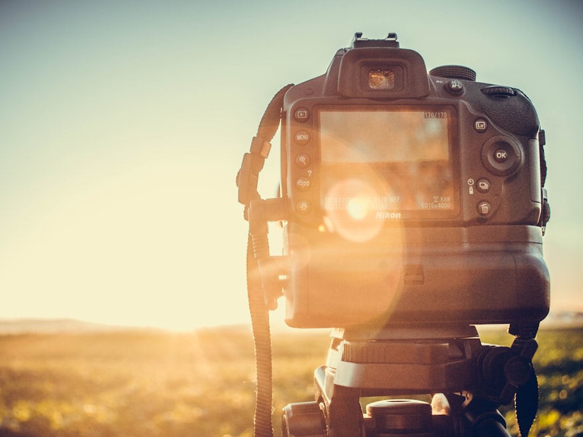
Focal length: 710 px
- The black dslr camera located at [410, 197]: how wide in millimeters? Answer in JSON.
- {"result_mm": 138}
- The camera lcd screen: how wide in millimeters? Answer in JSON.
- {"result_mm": 62}
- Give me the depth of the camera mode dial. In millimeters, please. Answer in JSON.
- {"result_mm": 357}
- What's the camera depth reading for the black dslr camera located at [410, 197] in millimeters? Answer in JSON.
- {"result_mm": 328}
